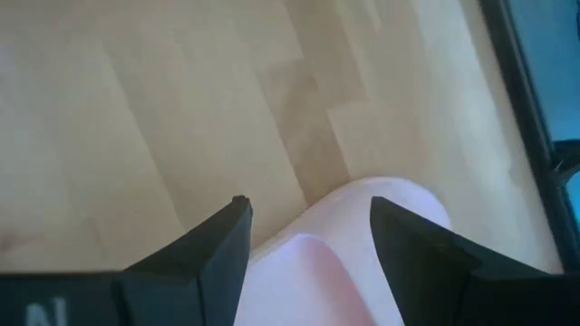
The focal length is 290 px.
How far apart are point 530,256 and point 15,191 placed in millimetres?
493

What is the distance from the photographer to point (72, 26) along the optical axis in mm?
191

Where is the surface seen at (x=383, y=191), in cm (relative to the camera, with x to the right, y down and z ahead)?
(8.3, 2.6, 26.0)

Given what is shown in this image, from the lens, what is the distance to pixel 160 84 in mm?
209

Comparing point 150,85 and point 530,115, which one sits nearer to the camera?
point 150,85

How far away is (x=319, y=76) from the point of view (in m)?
0.25

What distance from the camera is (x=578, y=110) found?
363 millimetres

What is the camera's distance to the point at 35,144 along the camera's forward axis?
0.598 ft

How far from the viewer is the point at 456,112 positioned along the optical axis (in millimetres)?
307

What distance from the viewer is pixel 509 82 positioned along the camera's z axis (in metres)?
0.33

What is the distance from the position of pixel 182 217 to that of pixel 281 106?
4.50 inches

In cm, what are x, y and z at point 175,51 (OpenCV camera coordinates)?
(-8.3, -8.1, 21.3)

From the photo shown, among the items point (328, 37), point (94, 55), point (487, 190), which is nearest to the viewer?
point (94, 55)

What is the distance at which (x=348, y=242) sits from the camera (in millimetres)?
209

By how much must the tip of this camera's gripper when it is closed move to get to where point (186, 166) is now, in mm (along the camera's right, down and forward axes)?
(-85, -15, 103)

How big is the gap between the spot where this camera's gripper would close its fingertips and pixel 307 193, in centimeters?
13.6

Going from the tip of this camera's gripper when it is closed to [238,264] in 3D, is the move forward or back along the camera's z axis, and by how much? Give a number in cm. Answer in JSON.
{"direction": "back", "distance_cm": 2.6}

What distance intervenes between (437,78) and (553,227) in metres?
0.24

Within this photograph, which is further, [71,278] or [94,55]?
[94,55]

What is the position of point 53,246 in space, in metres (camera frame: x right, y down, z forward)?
(-0.148, 0.053, 0.183)

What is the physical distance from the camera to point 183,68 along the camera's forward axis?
8.43 inches

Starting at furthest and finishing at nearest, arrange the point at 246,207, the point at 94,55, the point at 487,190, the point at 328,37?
1. the point at 487,190
2. the point at 328,37
3. the point at 94,55
4. the point at 246,207

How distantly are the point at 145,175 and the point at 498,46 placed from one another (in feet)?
1.26

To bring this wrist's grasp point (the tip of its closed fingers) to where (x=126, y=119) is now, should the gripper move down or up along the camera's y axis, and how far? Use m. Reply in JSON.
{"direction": "up", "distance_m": 0.047}

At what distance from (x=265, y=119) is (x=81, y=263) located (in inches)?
6.27

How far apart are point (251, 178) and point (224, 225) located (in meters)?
0.15

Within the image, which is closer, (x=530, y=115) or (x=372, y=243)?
(x=372, y=243)
